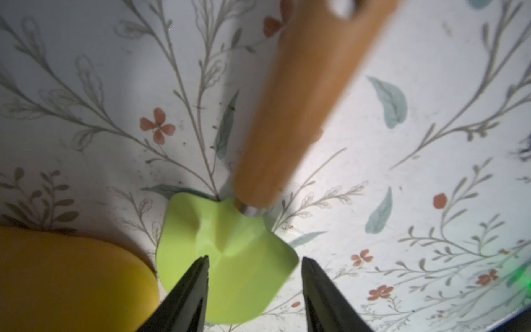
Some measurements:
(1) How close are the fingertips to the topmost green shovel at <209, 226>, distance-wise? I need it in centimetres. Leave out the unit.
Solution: 3.3
